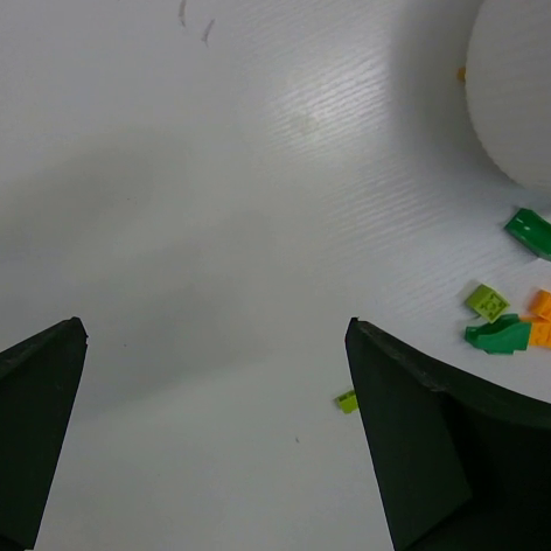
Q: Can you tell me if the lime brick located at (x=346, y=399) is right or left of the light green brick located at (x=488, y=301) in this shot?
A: Left
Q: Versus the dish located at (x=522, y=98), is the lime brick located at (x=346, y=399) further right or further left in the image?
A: Left
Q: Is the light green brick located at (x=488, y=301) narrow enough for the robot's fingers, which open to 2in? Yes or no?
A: Yes
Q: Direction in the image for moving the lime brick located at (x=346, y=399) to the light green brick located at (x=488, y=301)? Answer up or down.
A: Up
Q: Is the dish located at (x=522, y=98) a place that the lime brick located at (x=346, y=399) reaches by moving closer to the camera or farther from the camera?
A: Closer
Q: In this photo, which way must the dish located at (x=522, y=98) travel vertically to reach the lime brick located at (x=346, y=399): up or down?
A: Down
